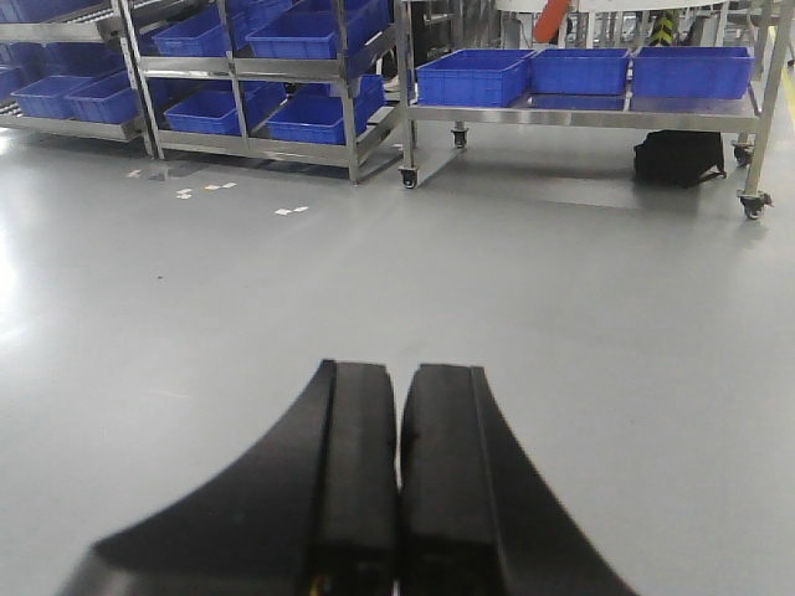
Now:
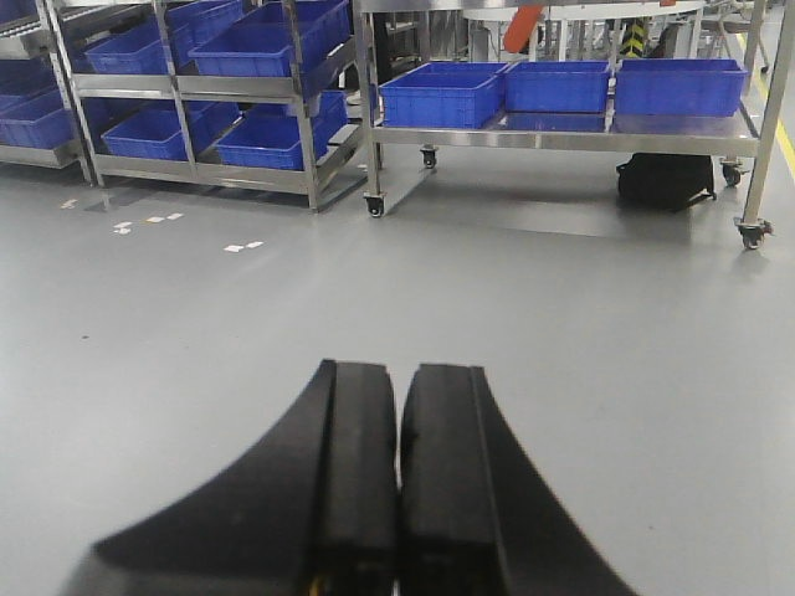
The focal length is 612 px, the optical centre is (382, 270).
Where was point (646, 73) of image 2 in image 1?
[661, 59]
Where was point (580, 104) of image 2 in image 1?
[600, 87]
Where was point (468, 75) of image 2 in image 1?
[498, 59]
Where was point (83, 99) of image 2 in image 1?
[149, 80]
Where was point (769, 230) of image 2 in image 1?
[768, 201]
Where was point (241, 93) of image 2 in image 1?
[290, 74]
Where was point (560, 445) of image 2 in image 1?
[560, 365]
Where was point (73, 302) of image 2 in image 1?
[145, 251]
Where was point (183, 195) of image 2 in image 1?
[235, 168]
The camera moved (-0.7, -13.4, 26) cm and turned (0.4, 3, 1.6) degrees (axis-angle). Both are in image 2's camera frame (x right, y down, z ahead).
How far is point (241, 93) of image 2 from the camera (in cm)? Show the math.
Match in image 1: (290, 74)
Lens distortion: small
Corrected for the turn = (290, 74) rotated by (-0.4, -3, -1.6) degrees = (252, 80)
Parallax in y = 80 - 93 = -13 px
Pixels from centre = 80 - 270 = -190 px
Depth = (focal length · move down - pixels from centre · move ahead) / parallax = (612 · (-13.4) - (-190) · 26) / (-13) = (-8200.8 - (-4940)) / (-13) = -3260.8 / (-13) = 250.8 cm
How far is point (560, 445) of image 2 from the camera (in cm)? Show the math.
Match in image 1: (560, 365)
Lens distortion: small
Corrected for the turn = (560, 365) rotated by (-0.4, -3, -1.6) degrees = (529, 364)
Parallax in y = 364 - 445 = -81 px
Pixels from centre = 364 - 270 = 94 px
Depth = (focal length · move down - pixels from centre · move ahead) / parallax = (612 · (-13.4) - 94 · 26) / (-81) = (-8200.8 - 2444) / (-81) = -10644.8 / (-81) = 131.4 cm
